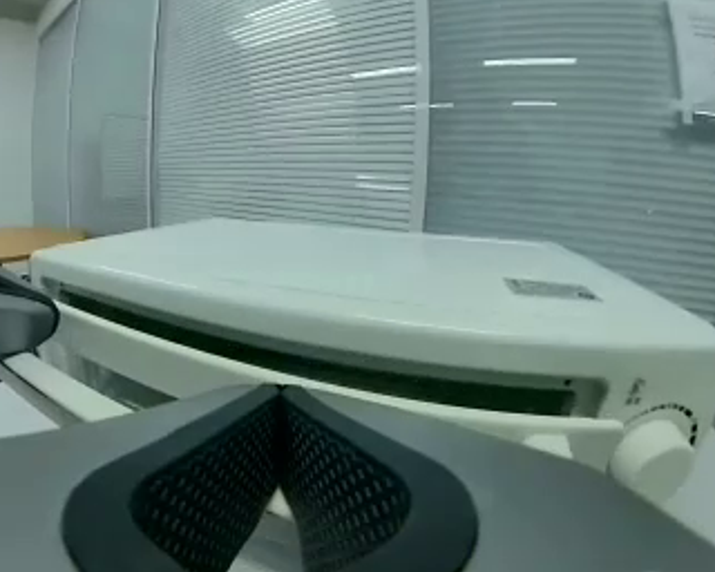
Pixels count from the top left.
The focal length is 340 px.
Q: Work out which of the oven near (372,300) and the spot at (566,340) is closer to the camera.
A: The spot at (566,340)
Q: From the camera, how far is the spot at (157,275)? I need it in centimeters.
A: 15.4 centimeters
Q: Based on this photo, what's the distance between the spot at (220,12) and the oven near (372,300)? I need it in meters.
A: 1.193 meters
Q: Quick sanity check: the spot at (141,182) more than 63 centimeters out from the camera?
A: Yep
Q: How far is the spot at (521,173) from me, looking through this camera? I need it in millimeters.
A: 641 millimeters
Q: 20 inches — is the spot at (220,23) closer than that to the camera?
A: Nope
